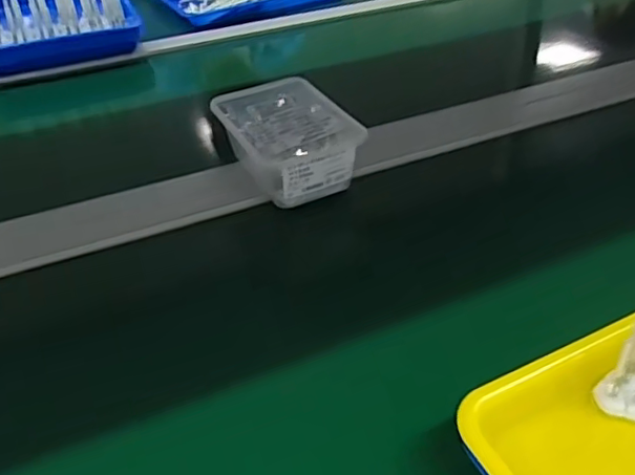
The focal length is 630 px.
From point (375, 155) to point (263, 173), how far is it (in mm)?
664

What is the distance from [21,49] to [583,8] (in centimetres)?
217.1

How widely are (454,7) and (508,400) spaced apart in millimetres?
1241

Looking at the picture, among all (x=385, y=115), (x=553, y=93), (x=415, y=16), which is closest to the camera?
(x=553, y=93)

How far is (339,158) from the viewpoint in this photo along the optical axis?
0.630m

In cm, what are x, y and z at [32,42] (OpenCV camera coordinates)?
(-42.8, -29.5, 96.3)

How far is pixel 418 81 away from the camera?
1610mm

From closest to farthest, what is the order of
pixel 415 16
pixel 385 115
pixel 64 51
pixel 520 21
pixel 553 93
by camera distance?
pixel 64 51 → pixel 553 93 → pixel 520 21 → pixel 415 16 → pixel 385 115

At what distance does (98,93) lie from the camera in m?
1.104

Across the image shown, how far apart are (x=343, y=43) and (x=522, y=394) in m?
1.413

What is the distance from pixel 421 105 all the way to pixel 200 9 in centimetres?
69.5

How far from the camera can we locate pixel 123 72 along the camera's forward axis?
3.601ft

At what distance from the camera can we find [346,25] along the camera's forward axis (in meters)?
1.606

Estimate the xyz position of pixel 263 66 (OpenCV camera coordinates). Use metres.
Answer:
(-0.141, -0.457, 1.671)

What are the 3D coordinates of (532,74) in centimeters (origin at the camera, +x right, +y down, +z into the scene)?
(49.9, -37.7, 141.6)

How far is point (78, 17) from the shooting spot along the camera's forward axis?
3.339 ft

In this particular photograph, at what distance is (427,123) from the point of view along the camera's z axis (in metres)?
1.260

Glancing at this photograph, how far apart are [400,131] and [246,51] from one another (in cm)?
58.7

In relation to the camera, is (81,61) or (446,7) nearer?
(81,61)

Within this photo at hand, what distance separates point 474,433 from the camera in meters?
0.367

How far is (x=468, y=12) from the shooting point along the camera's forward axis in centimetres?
143.0

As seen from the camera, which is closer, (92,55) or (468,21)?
(92,55)

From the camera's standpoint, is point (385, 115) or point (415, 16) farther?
point (385, 115)
